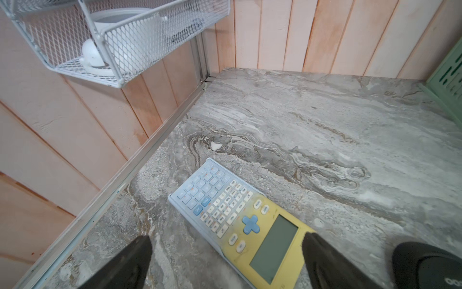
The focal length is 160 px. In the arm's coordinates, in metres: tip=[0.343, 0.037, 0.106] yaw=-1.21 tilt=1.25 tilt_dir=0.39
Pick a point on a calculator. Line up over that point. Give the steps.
Calculator: pixel (240, 220)
Going straight down, the gripper lands at: (234, 270)
Gap right in the image ≈ 0.008 m
Gap up in the image ≈ 0.042 m
Image right, in the arm's axes = (cos(yaw), sin(yaw)) = (cos(-1.21), sin(-1.21)) = (0.353, -0.936)
Image up, in the arm's axes = (-sin(yaw), cos(yaw)) = (0.936, 0.353)
Move = gap right * image right + gap up * image up = 0.008 * (0.353, -0.936) + 0.042 * (0.936, 0.353) = (0.042, 0.007) m
Goal = tip + move = (0.343, 0.037) + (0.042, 0.007) = (0.385, 0.044) m
Distance to move = sqrt(0.042^2 + 0.007^2) = 0.043 m
Already lined up (within 0.02 m)? 0.043 >= 0.02, so no
